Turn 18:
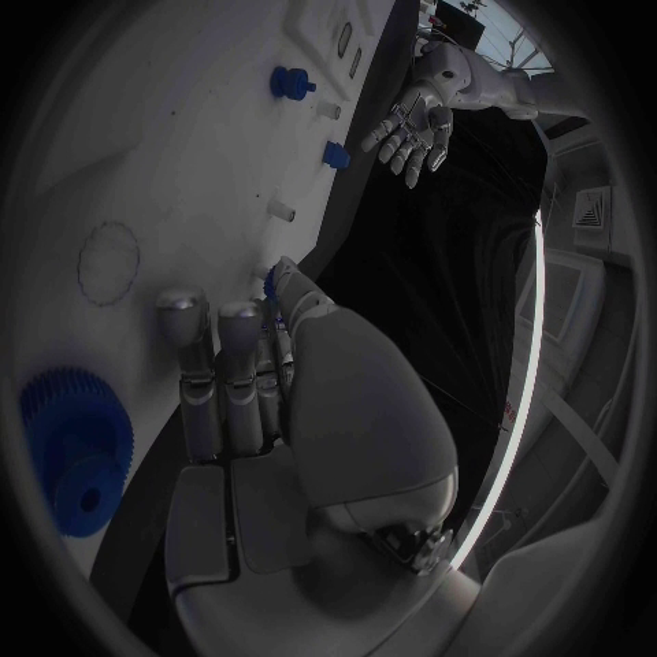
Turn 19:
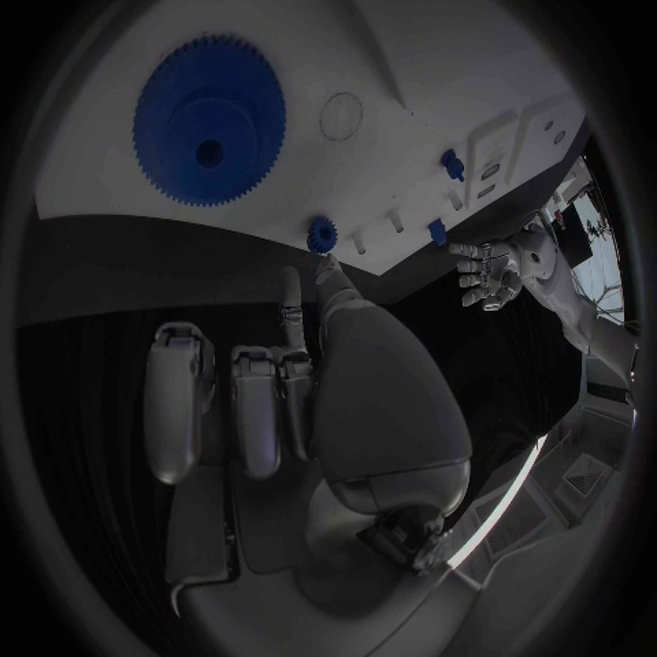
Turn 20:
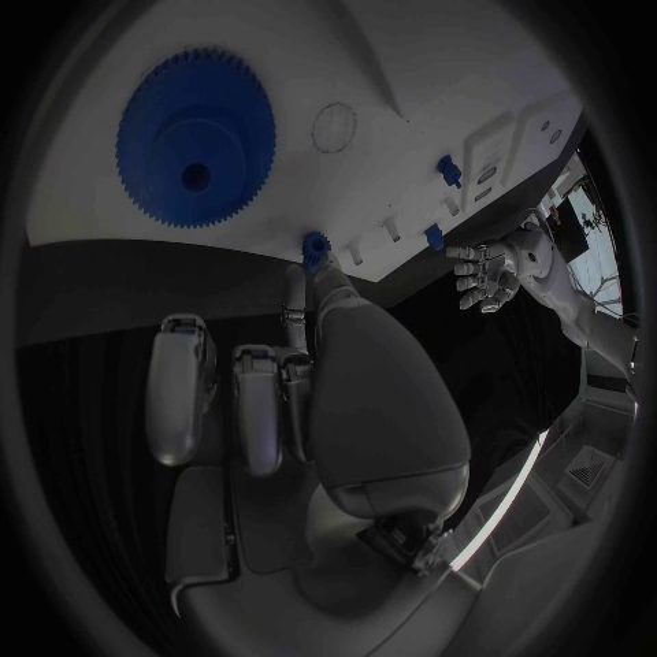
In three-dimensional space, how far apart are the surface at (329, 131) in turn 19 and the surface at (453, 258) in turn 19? 0.459 m
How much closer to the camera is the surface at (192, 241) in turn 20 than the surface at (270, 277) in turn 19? 0.107 m
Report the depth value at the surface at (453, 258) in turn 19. 0.390 m
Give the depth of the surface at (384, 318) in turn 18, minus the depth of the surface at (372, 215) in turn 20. 0.576 m
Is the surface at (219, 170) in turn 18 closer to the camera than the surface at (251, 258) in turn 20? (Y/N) Y
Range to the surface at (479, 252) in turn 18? 0.617 m
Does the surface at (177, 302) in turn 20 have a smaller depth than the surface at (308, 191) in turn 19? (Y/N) N
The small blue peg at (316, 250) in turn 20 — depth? 0.138 m
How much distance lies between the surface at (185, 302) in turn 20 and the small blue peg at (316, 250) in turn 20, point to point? 0.126 m
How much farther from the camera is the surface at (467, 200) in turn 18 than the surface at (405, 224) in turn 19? 0.425 m
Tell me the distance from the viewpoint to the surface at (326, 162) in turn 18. 0.155 m
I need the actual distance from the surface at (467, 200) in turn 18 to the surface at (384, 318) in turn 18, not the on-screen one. 0.614 m
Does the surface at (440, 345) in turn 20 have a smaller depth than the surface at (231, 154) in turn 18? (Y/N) N
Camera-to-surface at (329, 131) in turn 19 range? 0.077 m
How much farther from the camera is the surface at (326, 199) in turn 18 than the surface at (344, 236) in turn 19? 0.057 m
